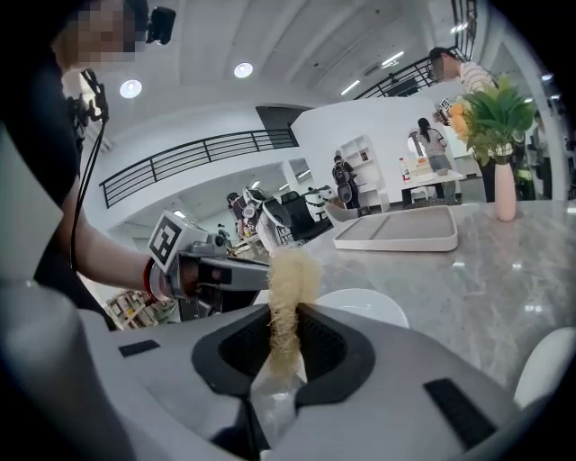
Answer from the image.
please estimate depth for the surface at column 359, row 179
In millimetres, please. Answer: 3006 millimetres
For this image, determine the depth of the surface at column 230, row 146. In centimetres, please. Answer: 309 centimetres
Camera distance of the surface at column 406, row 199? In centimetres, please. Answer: 101 centimetres
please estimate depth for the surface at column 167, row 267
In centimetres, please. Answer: 13 centimetres
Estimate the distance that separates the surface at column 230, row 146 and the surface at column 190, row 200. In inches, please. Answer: 70 inches
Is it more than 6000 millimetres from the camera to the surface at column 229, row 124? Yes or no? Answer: No
